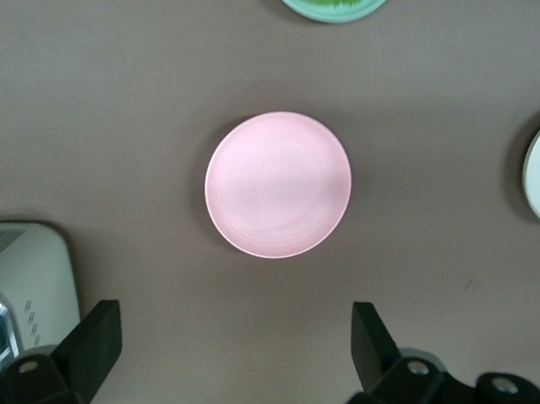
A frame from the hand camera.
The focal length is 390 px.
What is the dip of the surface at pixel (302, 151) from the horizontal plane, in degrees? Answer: 6°
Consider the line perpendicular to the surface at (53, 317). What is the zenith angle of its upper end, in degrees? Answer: 89°
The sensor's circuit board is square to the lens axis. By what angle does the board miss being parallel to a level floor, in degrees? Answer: 20°
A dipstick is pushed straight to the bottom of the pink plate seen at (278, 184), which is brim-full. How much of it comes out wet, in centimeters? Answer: 2 cm
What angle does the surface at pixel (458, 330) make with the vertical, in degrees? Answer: 90°
